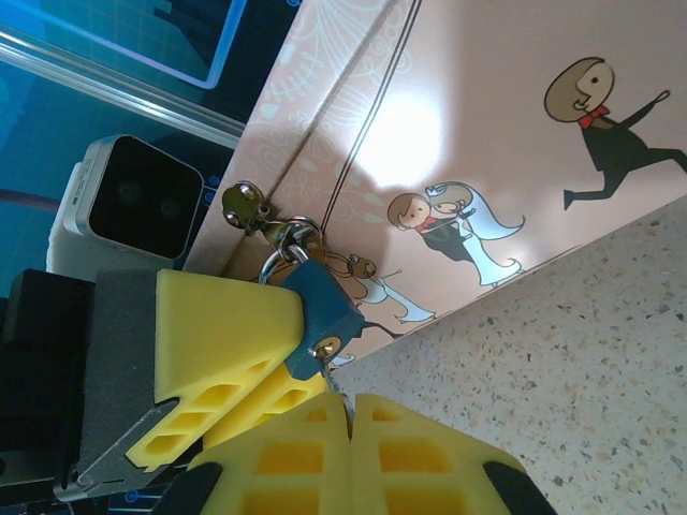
Q1. I want to know how far the small dark blue padlock at (322, 306) is from the camera.
A1. roughly 0.111 m

Q2. Roughly how much farther back than the brass clasp at (249, 206) is the surface at (571, 431)?
A2. roughly 0.030 m

Q3. Checking: how far is the brass keyhole at (327, 346) from my camera right now?
A3. roughly 0.111 m

Q4. Give the depth of the surface at (199, 163) relative to the camera.
A4. roughly 0.791 m

